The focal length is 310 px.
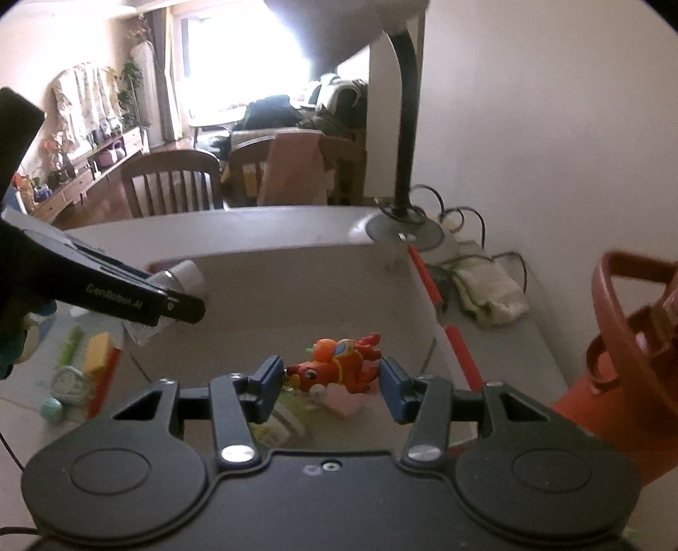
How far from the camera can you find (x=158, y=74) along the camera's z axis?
3.219 m

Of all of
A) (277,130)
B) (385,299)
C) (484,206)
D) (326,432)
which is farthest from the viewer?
(277,130)

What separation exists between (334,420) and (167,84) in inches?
193.46

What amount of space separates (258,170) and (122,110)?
3.874 metres

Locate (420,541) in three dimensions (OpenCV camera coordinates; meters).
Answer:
(0.013, 0.038, 0.035)

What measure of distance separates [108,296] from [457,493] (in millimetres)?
162

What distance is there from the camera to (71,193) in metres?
2.220

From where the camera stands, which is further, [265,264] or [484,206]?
[484,206]

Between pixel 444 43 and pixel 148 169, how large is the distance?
101.7cm

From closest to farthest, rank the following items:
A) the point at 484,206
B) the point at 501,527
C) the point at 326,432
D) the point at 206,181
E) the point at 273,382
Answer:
the point at 501,527 → the point at 273,382 → the point at 326,432 → the point at 484,206 → the point at 206,181

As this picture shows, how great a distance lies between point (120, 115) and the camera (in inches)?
119.00

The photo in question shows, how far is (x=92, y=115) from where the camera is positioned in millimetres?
2478

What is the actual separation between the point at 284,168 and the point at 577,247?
33.17 inches

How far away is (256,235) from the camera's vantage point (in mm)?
521

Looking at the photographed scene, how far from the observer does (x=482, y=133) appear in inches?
21.22

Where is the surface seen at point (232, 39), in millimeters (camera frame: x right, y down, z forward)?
(-1379, -3473, 3220)

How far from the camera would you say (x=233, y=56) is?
3383 mm

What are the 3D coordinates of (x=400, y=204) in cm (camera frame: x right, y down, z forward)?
(11.1, -13.7, 49.0)

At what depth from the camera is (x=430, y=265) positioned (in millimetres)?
420

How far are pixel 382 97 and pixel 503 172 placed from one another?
150.4 cm

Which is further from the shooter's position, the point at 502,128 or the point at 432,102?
the point at 432,102

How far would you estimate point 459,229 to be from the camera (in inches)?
20.12

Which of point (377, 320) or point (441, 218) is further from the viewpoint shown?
point (441, 218)
